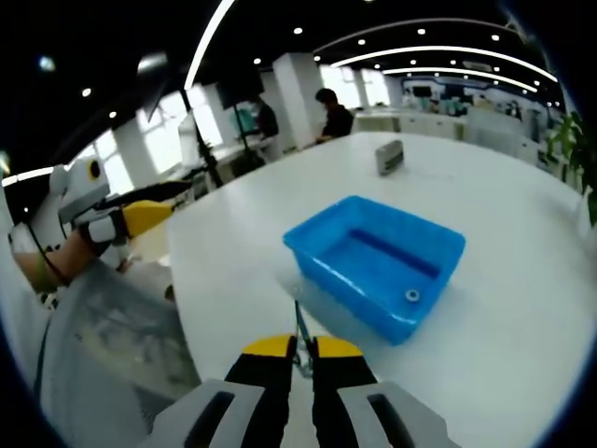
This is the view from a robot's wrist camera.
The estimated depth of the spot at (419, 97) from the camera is 11 ft.
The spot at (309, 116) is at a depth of 11 ft.
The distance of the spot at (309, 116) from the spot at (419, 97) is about 10 ft.
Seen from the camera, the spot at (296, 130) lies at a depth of 12 ft.
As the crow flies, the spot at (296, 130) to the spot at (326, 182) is 13 ft.
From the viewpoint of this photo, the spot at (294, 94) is 10 ft away.
